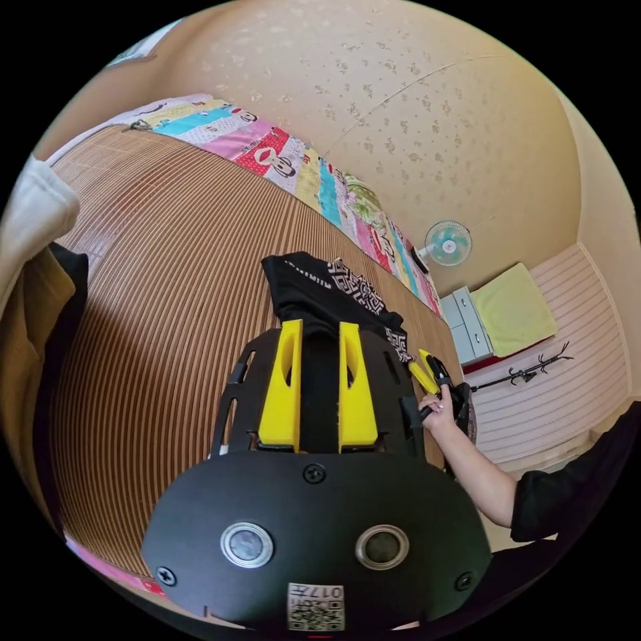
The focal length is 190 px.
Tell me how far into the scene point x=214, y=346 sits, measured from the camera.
21.9 cm
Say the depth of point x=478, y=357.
162.2 cm
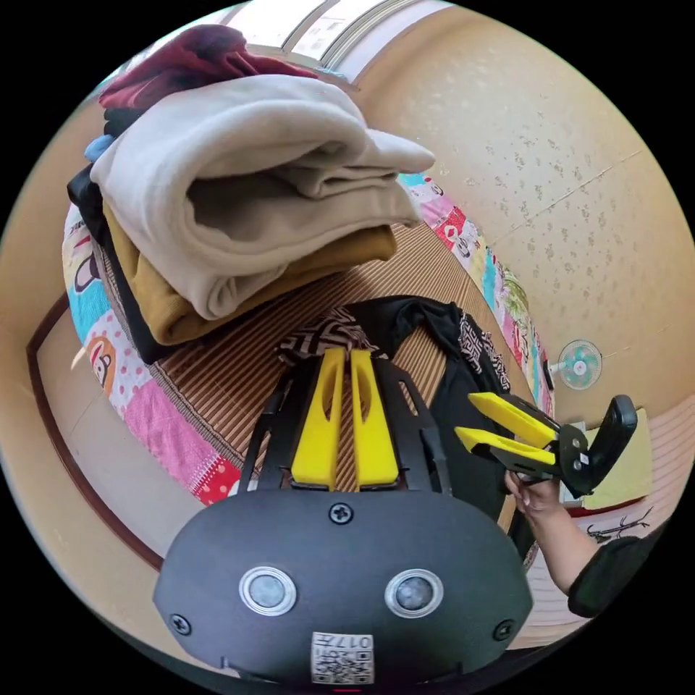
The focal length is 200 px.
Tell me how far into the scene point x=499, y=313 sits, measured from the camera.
81.3 cm
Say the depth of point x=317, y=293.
32.3 cm
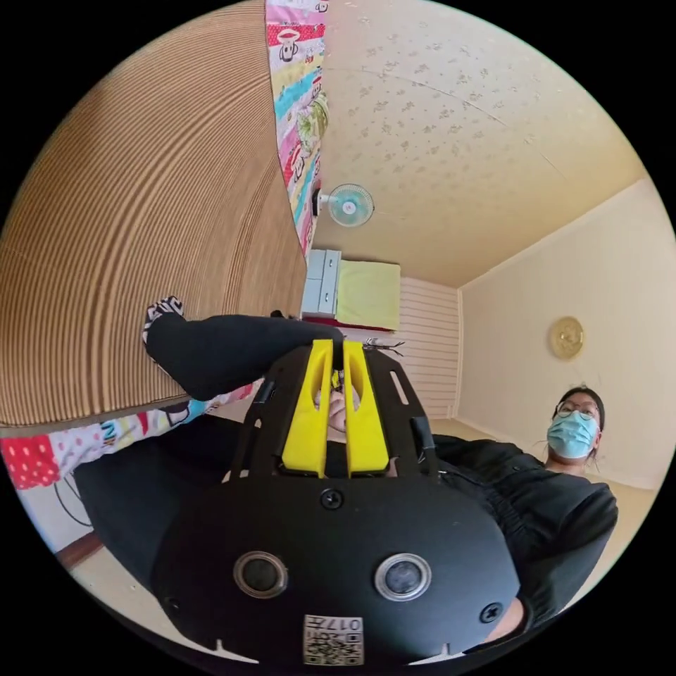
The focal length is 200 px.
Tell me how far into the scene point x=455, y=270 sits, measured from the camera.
252.5 cm
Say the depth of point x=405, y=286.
307.0 cm
